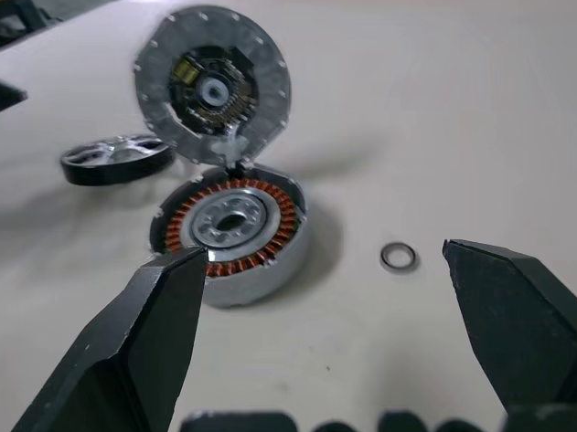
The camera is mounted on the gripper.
How far does point 124,298 lie from the point of view of this shot?
About 7.1 centimeters
what depth is point 192,259 at
About 9.0 centimeters
Judging from the image, how far is point 192,259 from point 124,298?
About 2.1 centimeters
Now determine: point 539,388 or point 224,224, which is farther from the camera?
Point 224,224
Which sits closer to the camera, point 518,345 or point 257,85, in this frame?
Point 518,345
From where this photo was taken, how far away is point 561,321?
About 6.4 centimeters
Length of the straight line joining point 518,345 and point 539,388?
About 0.8 centimeters
